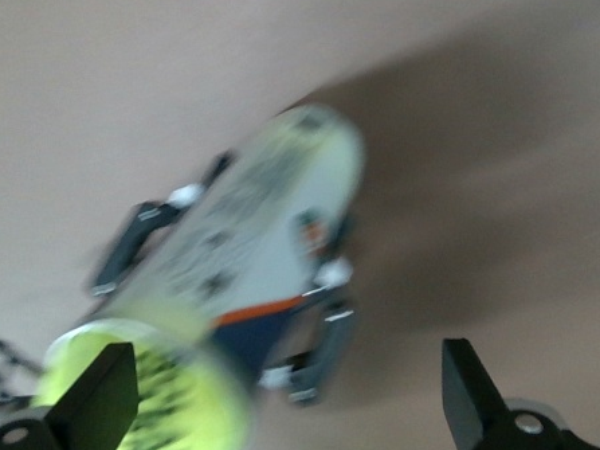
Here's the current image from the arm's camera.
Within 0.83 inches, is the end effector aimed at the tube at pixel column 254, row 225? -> no
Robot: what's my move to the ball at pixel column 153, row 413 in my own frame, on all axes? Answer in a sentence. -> From the current fingertip position, the ball at pixel column 153, row 413 is reached by moving 1.8 inches to the left, 1.0 inches down and 0.2 inches forward.
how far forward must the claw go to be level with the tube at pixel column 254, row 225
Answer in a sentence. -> Ignoring sideways offset, the tube at pixel column 254, row 225 is ahead of the fingertips along the gripper's axis by 2.2 inches.
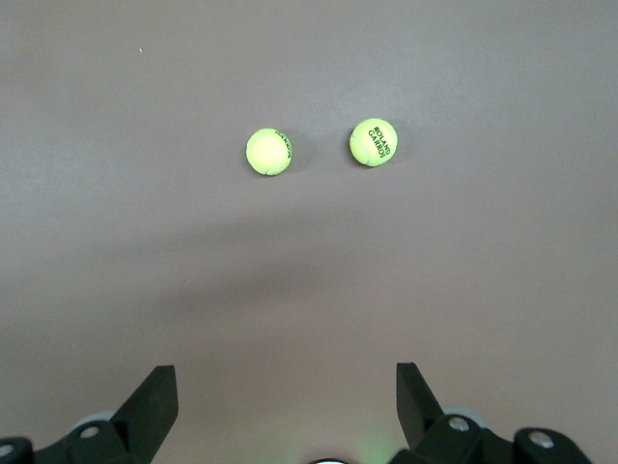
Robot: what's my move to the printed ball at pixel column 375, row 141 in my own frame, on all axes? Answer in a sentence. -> From the current fingertip position, the printed ball at pixel column 375, row 141 is reached by moving 4.1 inches to the right, 5.8 inches up and 15.1 inches forward.
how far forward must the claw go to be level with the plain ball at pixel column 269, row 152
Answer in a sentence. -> Ignoring sideways offset, the plain ball at pixel column 269, row 152 is ahead of the fingertips along the gripper's axis by 15.2 inches.
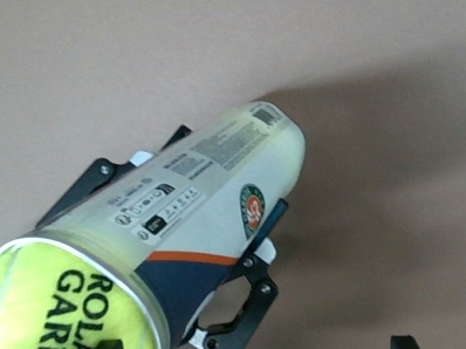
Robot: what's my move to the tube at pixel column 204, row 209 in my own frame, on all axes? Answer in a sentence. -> From the current fingertip position, the tube at pixel column 204, row 209 is reached by moving 0.9 inches to the left, 1.8 inches up and 0.9 inches forward.
